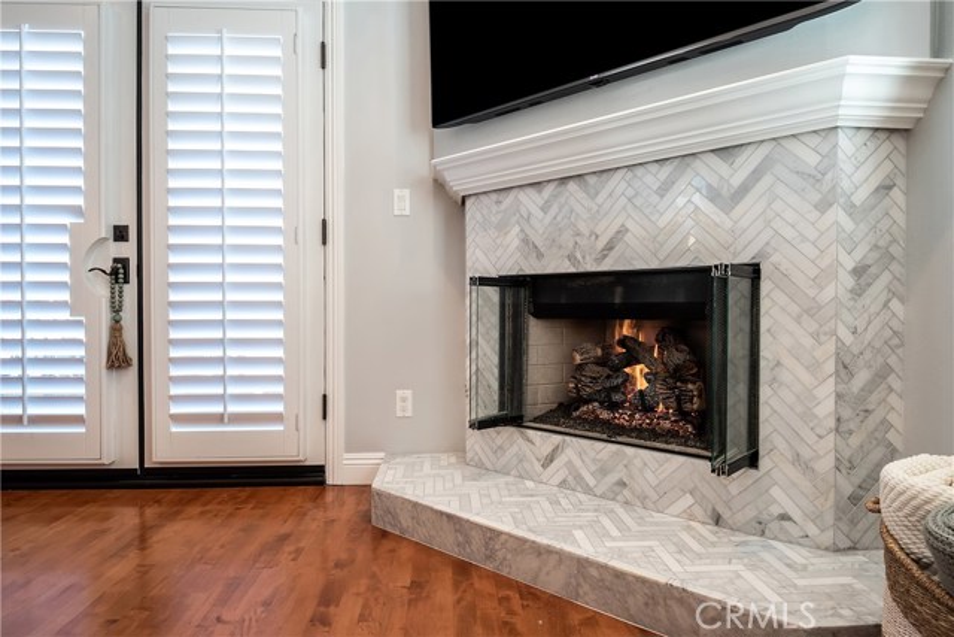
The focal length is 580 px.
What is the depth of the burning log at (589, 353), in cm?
225.6
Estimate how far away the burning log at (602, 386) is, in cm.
219.3
